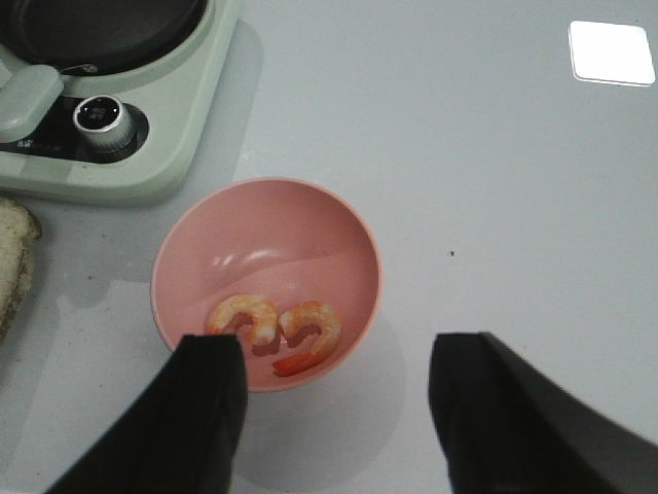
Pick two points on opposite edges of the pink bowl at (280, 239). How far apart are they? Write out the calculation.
Real span ~ 13.2 cm
Edge pixels: (172, 229), (366, 331)
Apparent span = sqrt((366 - 172)**2 + (331 - 229)**2) = 219 px
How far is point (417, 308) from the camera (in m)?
0.350
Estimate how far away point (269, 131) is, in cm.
42.0
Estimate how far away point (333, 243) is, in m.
0.342
